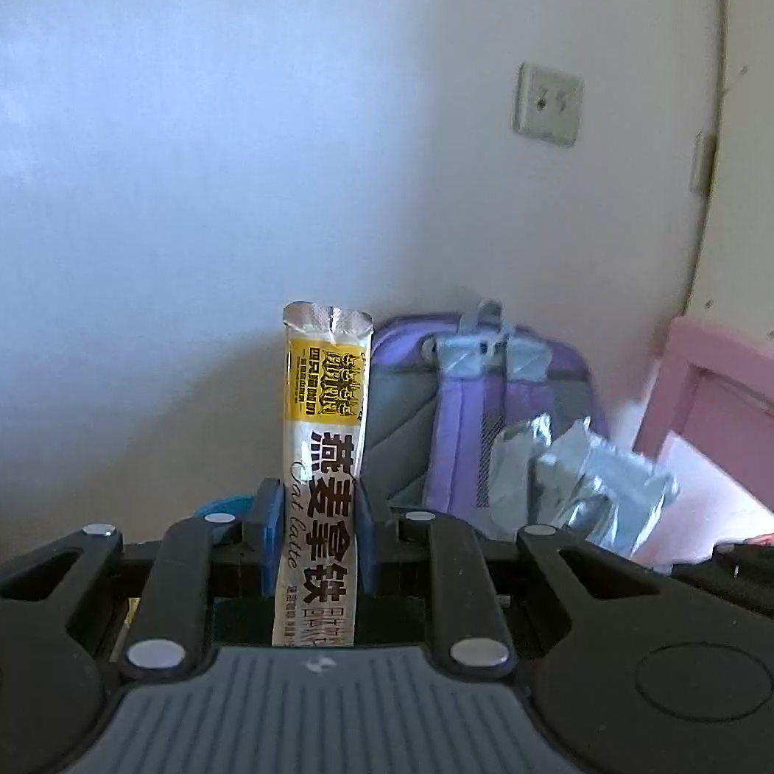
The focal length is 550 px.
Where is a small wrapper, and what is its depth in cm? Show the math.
Position in the image: (325, 392)
Opposite edges: (282, 473), (359, 476)
Apparent span = √((359 - 282)² + (476 - 473)²) = 77 px
True span ≈ 2.0 cm
Depth = focal length × true span / apparent span = 550 × 2.0 / 77 = 14.3 cm
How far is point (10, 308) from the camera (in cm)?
56.2
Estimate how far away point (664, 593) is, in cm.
6.6
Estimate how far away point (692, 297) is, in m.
0.647
